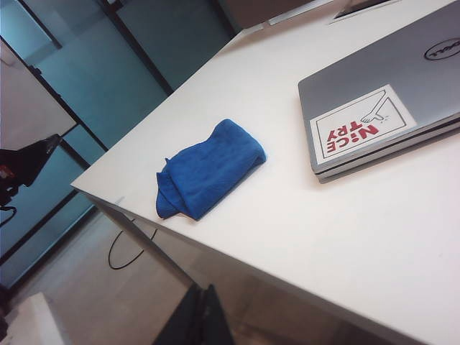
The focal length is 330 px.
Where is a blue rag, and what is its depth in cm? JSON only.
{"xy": [195, 179], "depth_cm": 44.6}
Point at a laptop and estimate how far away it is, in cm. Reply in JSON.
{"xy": [389, 97], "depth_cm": 33.1}
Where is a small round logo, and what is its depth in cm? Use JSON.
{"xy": [448, 48], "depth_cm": 34.0}
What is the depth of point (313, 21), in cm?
76.5
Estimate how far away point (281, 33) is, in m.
0.850
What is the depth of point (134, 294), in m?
1.579
